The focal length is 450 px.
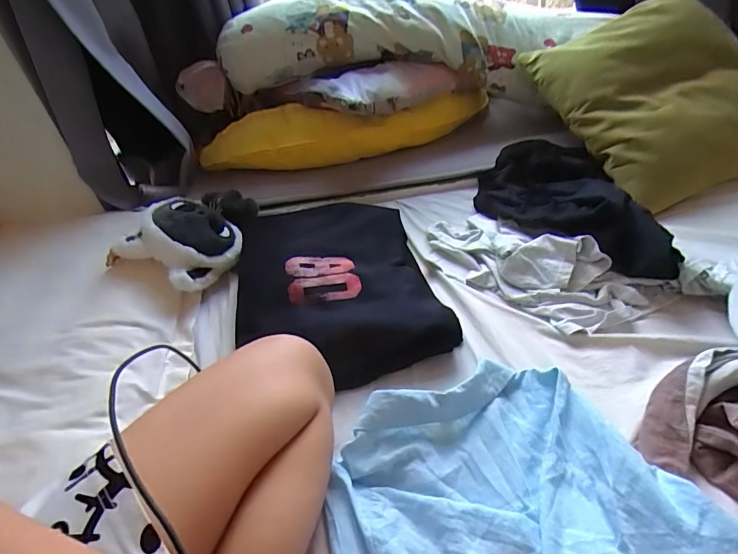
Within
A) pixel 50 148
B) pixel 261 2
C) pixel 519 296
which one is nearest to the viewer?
pixel 519 296

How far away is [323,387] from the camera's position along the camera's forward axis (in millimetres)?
480

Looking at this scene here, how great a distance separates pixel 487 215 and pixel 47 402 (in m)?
0.725

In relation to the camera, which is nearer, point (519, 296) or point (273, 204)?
point (519, 296)

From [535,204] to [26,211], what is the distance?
1014mm

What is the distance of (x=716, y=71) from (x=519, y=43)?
1.238 feet

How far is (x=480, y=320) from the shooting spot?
66.7cm

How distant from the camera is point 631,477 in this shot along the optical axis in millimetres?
409

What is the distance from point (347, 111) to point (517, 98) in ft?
1.432

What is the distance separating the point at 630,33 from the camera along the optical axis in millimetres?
851

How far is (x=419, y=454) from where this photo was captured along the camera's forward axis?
1.558ft

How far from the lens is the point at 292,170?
101.9cm

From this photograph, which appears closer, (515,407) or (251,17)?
(515,407)

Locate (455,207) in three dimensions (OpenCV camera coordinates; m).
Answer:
(0.172, -0.137, 0.889)

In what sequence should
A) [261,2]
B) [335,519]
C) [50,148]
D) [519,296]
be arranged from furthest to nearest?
[261,2], [50,148], [519,296], [335,519]

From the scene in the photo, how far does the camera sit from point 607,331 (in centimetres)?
59.4

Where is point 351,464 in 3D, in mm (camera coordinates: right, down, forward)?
(-18, 199, 476)

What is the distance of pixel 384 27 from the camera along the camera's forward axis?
0.878 meters

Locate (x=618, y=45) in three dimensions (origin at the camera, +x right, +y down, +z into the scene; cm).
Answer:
(47.5, -44.0, 85.0)

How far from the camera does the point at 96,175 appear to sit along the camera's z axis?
90.1 centimetres

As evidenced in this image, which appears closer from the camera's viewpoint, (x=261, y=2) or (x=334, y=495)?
(x=334, y=495)

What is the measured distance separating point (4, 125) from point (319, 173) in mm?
598

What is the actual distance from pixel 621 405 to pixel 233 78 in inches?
40.53
